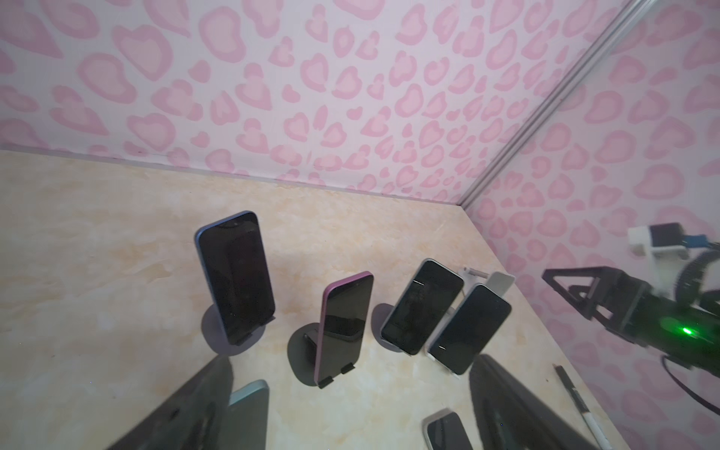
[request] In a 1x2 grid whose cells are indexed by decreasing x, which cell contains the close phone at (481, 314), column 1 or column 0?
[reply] column 0
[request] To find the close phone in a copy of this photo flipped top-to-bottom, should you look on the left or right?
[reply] right
